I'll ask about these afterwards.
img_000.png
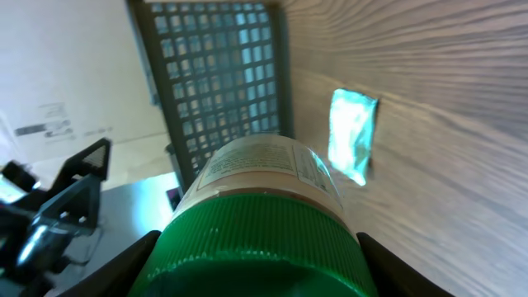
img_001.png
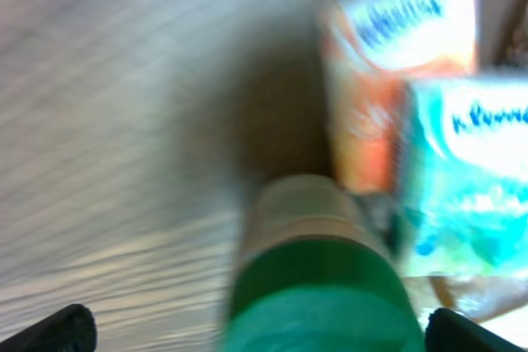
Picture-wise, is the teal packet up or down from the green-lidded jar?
up

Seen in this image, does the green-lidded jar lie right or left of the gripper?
right

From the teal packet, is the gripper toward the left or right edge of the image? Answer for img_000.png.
left

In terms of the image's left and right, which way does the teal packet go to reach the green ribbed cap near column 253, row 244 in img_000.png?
left

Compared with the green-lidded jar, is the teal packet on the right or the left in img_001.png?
right

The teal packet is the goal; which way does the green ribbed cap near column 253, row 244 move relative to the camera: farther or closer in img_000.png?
farther

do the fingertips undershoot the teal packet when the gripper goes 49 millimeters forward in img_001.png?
no

